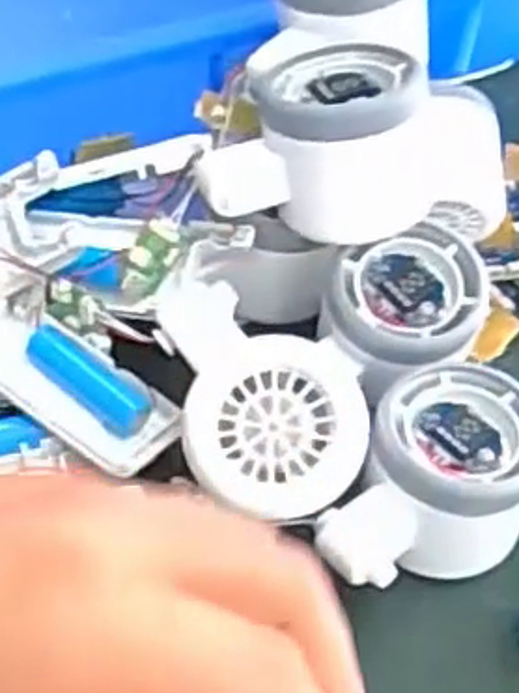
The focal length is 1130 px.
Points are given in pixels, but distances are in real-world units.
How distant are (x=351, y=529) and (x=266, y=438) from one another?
42mm

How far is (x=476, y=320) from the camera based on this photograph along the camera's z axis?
40.0 cm

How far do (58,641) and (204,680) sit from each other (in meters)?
0.03

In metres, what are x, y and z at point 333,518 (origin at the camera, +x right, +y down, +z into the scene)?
(0.024, 0.055, 0.358)

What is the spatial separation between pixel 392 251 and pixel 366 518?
0.343 ft

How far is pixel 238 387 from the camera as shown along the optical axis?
1.160 ft

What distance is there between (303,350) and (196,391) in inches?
1.44

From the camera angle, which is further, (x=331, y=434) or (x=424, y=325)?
(x=424, y=325)

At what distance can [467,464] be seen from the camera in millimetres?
360

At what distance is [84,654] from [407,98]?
0.758ft

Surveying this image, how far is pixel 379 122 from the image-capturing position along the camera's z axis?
37.2cm

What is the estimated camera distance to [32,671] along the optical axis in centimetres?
20.5

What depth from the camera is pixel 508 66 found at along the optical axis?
594mm

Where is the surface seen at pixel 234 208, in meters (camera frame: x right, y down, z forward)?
(-0.008, -0.047, 0.393)

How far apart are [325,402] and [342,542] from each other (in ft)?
0.15

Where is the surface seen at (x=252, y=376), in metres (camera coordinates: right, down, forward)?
(-0.002, 0.010, 0.353)

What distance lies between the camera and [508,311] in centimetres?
46.8

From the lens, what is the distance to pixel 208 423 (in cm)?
35.3

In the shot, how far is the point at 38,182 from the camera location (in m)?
0.41
